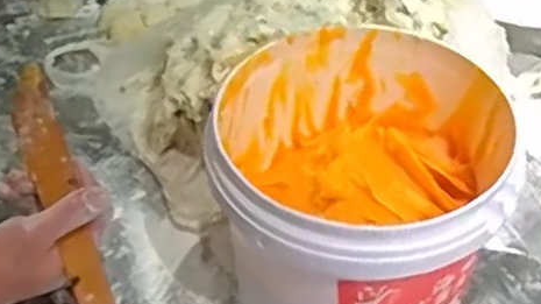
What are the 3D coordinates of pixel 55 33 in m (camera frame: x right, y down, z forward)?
(-0.252, -0.139, 0.901)

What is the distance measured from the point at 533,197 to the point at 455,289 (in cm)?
22.9

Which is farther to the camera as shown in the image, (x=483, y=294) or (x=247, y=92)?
(x=483, y=294)

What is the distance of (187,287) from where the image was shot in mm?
630

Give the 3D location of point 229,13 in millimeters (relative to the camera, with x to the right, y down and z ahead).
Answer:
(-42, -142, 788)

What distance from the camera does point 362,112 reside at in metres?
0.61

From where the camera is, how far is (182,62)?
2.310 feet

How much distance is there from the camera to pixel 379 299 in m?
0.48

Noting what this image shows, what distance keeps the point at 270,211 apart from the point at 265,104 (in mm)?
152

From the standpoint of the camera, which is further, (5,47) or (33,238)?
(5,47)

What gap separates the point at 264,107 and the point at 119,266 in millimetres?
194

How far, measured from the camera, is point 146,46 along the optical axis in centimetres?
80.4

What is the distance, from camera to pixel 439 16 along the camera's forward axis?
0.72 m

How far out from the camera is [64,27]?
35.76 inches

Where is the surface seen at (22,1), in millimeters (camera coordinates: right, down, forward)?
(-303, -183, 941)

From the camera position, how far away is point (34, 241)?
0.57 m

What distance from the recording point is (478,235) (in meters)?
0.45

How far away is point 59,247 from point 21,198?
0.226 ft

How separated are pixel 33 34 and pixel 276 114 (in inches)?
17.01

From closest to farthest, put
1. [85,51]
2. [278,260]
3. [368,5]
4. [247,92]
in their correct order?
[278,260] < [247,92] < [368,5] < [85,51]

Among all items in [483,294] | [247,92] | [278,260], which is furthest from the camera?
[483,294]

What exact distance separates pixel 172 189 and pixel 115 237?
0.07 m

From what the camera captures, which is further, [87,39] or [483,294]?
[87,39]
